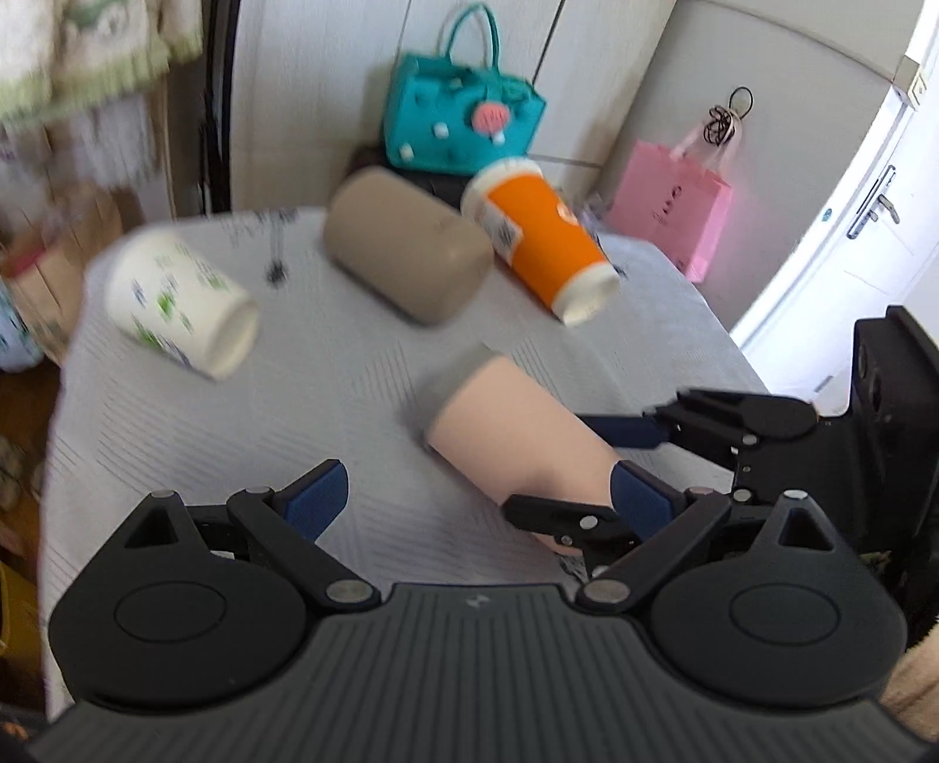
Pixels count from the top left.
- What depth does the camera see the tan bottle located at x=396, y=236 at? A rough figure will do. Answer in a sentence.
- The tan bottle located at x=396, y=236 sits 10 inches from the camera.
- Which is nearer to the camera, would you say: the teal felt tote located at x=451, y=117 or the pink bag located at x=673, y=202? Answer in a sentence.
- Looking at the teal felt tote located at x=451, y=117 and the pink bag located at x=673, y=202, what sits nearer the lens is the teal felt tote.
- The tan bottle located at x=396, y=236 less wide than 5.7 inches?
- yes
